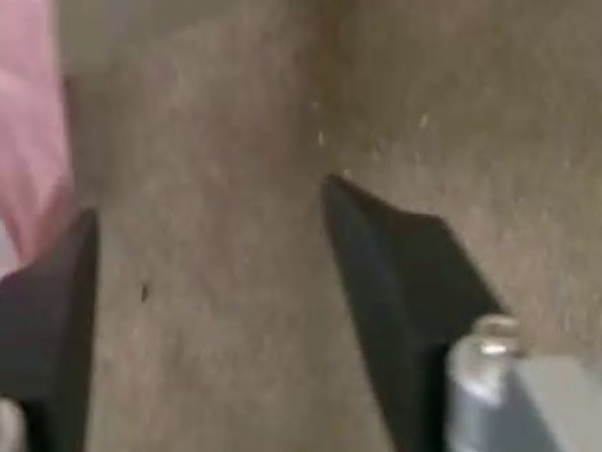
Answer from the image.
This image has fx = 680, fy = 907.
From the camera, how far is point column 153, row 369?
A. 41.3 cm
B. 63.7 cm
B.
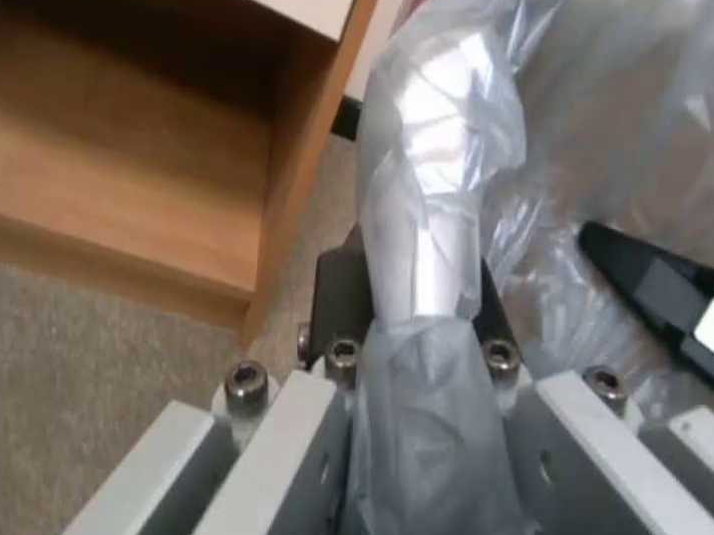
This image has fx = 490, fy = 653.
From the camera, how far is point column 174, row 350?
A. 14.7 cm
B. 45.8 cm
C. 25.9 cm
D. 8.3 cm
B.
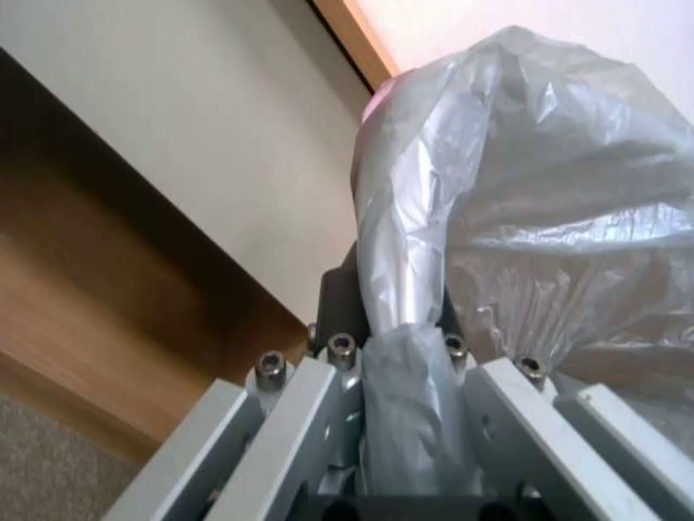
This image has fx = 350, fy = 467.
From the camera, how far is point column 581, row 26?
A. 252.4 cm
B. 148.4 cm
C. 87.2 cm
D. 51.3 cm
D.
